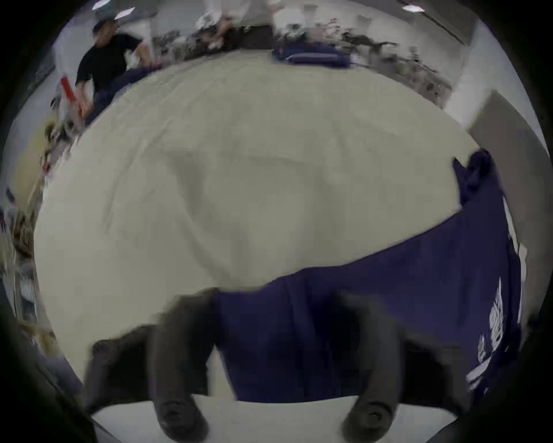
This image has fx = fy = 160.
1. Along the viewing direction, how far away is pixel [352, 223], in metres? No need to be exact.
~0.14 metres
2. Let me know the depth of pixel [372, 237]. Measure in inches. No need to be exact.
~5 inches
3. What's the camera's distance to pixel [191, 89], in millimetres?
~284 millimetres
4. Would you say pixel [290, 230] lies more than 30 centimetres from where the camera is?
no
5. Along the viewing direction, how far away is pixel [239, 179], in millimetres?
~156 millimetres
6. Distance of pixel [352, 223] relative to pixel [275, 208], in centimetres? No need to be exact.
~7 centimetres
